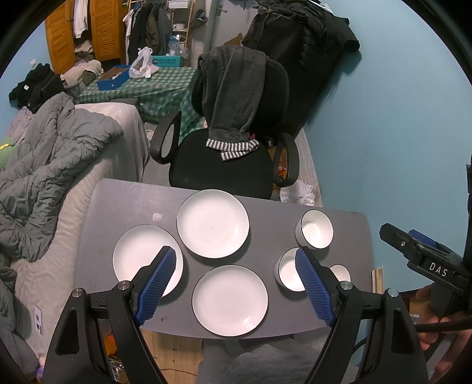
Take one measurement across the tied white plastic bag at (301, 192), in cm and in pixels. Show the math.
Actual size ~ 18.9 cm
Edges: (280, 189), (314, 194)
Size in pixels = sqrt((314 - 280)**2 + (194 - 189)**2) = 34 px
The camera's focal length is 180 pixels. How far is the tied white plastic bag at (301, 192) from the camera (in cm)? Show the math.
Depth = focal length * actual size / size in pixels = 180 * 18.9 / 34 = 100.1 cm
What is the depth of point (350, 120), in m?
0.66
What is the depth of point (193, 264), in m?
0.40
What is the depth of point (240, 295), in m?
0.38
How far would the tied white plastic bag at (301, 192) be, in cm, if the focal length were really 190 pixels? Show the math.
Depth = focal length * actual size / size in pixels = 190 * 18.9 / 34 = 105.6 cm
